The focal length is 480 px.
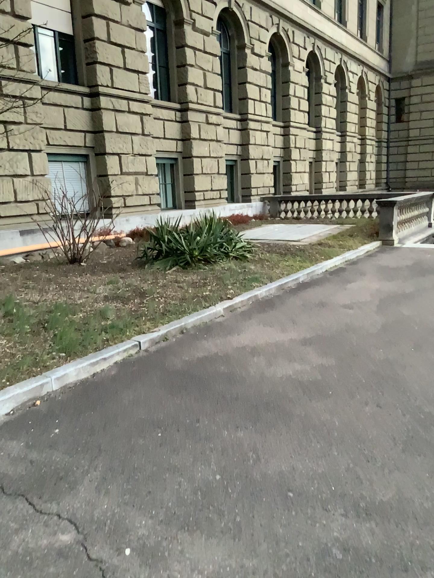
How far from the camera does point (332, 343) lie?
454 centimetres

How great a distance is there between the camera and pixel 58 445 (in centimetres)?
289

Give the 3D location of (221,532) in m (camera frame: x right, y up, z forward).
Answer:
(0.02, -1.13, 2.17)

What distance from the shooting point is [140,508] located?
233cm

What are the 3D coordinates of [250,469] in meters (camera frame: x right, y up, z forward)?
(0.19, -1.02, 2.63)

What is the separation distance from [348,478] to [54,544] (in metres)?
1.47

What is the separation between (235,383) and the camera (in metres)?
3.72

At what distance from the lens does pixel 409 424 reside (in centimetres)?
308

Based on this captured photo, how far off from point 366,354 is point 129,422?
2.21 m

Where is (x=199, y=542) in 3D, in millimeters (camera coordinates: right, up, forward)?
(-75, -1138, 2109)

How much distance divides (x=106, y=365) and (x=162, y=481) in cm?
172

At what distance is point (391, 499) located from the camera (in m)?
2.38

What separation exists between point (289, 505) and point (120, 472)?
924 mm

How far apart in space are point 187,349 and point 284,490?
2.14 m

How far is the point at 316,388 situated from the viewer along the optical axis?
142 inches

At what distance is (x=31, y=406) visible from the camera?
3.41m

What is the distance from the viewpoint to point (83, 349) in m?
4.29
